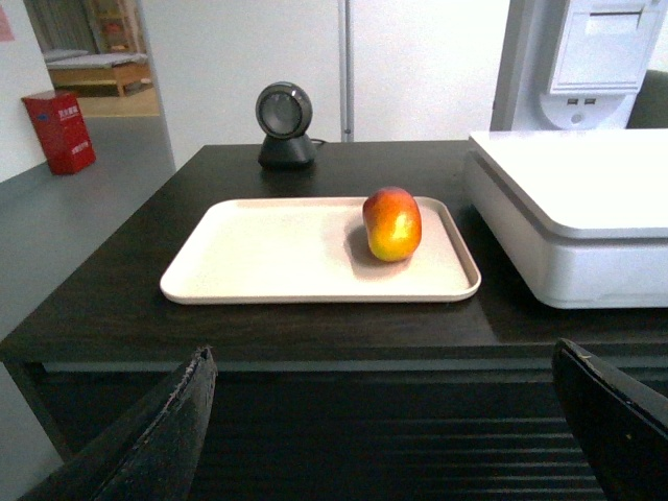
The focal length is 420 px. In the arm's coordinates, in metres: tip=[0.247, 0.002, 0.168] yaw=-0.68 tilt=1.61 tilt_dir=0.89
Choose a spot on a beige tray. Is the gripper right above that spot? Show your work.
Beige tray: pixel (265, 249)
Spot straight below the gripper: below the image
Error right in the image: about -0.094 m
Error up in the image: about 0.336 m
Image right, in the arm's axes = (cos(yaw), sin(yaw)) = (cos(-0.68), sin(-0.68)) = (0.778, -0.629)
Image up, in the arm's axes = (-sin(yaw), cos(yaw)) = (0.629, 0.778)
Move = error right * image right + error up * image up = -0.094 * (0.778, -0.629) + 0.336 * (0.629, 0.778) = (0.138, 0.321) m
Goal = tip + move = (0.247, 0.002) + (0.138, 0.321) = (0.385, 0.323) m
Distance to move = sqrt(0.138^2 + 0.321^2) = 0.349 m
Lined up (within 0.02 m)? 0.349 >= 0.02, so no
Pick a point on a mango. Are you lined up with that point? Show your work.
Mango: pixel (390, 213)
Spot straight below the gripper: below the image
Error right in the image: about 0.040 m
Error up in the image: about 0.311 m
Image right, in the arm's axes = (cos(yaw), sin(yaw)) = (cos(-0.68), sin(-0.68)) = (0.778, -0.629)
Image up, in the arm's axes = (-sin(yaw), cos(yaw)) = (0.629, 0.778)
Move = error right * image right + error up * image up = 0.040 * (0.778, -0.629) + 0.311 * (0.629, 0.778) = (0.227, 0.217) m
Goal = tip + move = (0.247, 0.002) + (0.227, 0.217) = (0.474, 0.219) m
Distance to move = sqrt(0.227^2 + 0.217^2) = 0.314 m
Lined up (within 0.02 m)? 0.314 >= 0.02, so no
